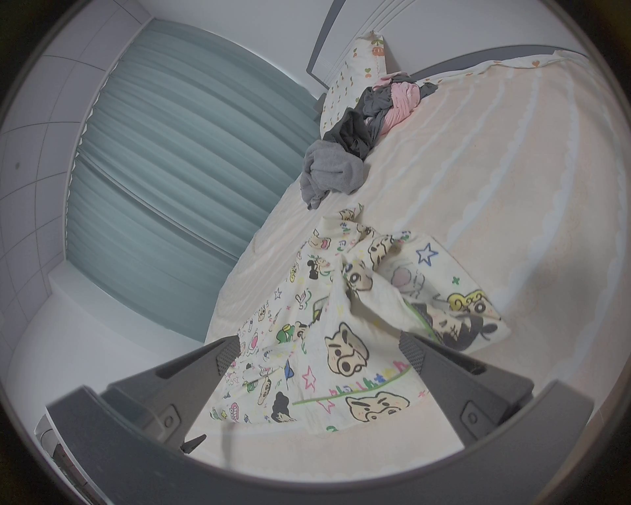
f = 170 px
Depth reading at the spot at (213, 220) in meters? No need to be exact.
roughly 1.45 m

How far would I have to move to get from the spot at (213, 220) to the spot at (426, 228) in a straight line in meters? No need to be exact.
roughly 1.69 m

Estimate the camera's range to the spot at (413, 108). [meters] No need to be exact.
roughly 0.34 m

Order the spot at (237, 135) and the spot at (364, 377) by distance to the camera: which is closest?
the spot at (364, 377)

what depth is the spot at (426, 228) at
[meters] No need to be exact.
roughly 0.18 m

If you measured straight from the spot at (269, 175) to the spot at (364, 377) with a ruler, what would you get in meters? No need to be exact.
roughly 1.58 m

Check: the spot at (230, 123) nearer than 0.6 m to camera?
no

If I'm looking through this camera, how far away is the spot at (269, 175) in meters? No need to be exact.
roughly 1.41 m

